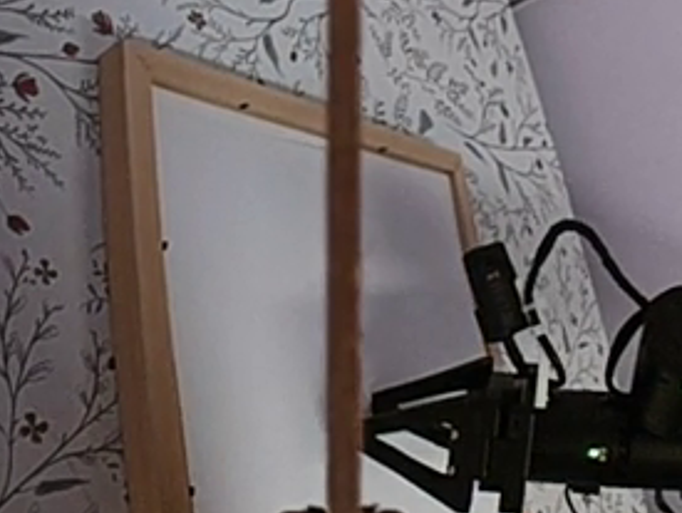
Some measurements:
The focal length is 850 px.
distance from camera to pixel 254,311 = 47 cm.
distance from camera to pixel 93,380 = 39 cm.
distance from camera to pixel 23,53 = 41 cm.
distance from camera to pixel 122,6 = 47 cm.
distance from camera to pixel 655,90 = 91 cm.
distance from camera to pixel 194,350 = 43 cm.
